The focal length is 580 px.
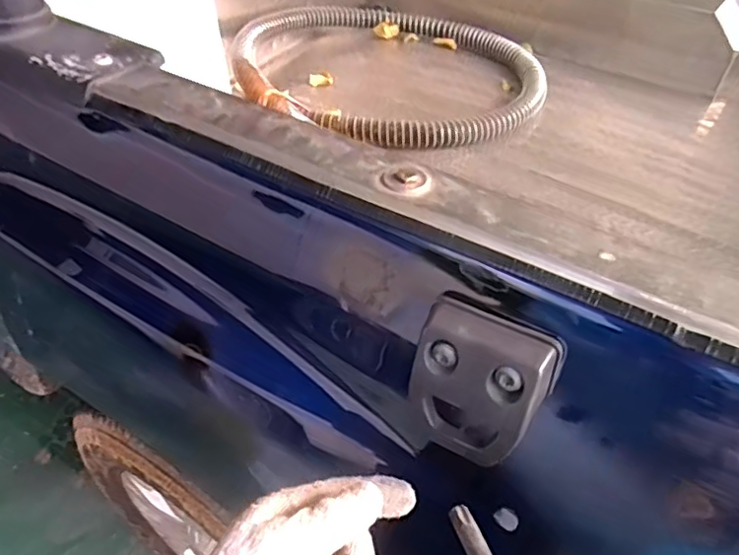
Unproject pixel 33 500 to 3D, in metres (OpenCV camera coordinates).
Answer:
(-0.850, 0.564, 1.472)

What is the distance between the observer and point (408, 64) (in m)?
1.534

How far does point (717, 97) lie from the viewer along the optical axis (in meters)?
1.395

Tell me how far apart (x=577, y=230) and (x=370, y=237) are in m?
0.128

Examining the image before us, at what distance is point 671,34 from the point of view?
1.388 m

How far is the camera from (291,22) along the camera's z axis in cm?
158.8

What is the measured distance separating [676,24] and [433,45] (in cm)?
59.3

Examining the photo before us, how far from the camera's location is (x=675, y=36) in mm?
1383

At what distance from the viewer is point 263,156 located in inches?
15.86

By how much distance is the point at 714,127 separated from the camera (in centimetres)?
140.0

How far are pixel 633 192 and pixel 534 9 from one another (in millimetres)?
671

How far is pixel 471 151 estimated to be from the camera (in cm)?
124.4

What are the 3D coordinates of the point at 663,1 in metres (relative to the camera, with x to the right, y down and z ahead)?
(0.704, -0.660, 1.397)

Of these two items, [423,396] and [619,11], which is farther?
[619,11]

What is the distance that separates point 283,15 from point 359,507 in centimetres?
149.9

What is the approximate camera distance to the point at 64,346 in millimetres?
1236

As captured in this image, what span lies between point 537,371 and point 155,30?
989 mm

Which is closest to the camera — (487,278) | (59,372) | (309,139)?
(487,278)

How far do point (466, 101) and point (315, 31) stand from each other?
0.530 meters

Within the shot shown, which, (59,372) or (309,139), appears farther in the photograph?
(59,372)

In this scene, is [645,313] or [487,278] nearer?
[645,313]

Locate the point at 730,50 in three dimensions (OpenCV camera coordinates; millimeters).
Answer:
(826, -518, 1336)

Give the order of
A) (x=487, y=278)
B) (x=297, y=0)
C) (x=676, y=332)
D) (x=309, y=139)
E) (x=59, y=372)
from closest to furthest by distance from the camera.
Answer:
1. (x=676, y=332)
2. (x=487, y=278)
3. (x=309, y=139)
4. (x=59, y=372)
5. (x=297, y=0)
